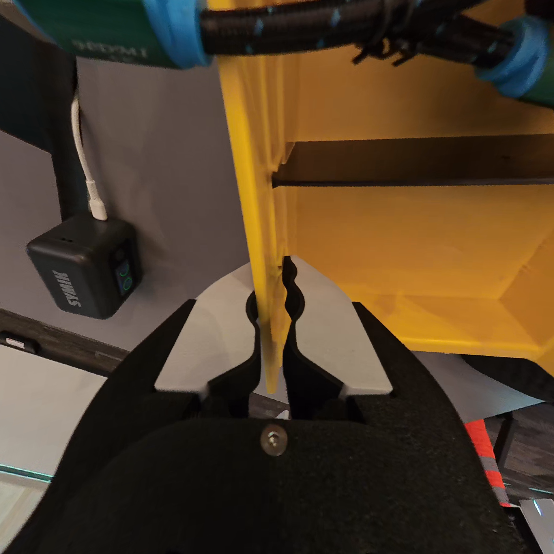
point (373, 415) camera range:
2.3 inches.
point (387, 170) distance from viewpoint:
4.3 inches.
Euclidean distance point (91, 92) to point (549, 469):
156.0 inches.
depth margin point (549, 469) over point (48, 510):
86.2 inches.
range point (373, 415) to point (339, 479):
0.7 inches.
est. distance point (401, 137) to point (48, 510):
7.8 inches.
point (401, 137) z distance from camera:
5.5 inches.
